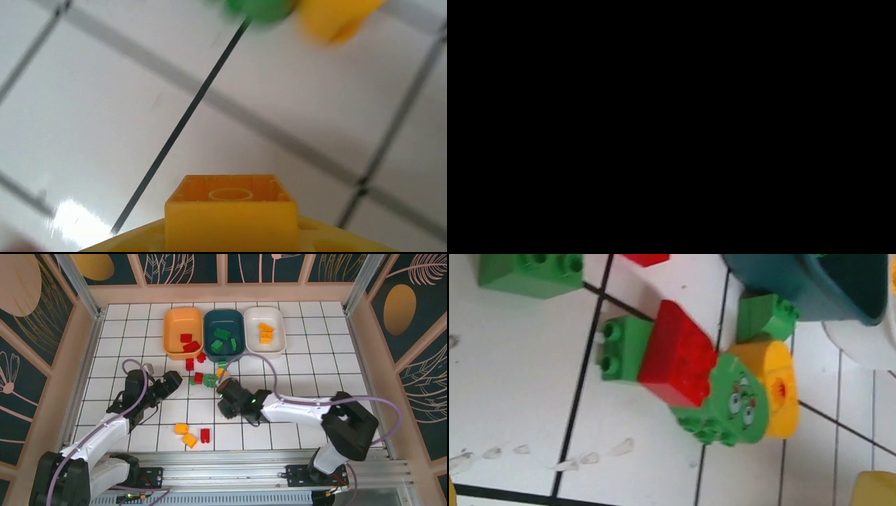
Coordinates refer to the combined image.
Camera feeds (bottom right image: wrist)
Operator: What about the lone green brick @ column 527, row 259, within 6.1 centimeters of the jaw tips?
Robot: No
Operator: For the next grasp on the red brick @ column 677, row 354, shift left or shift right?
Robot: Right
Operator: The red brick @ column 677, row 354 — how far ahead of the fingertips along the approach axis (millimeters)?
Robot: 108 millimeters
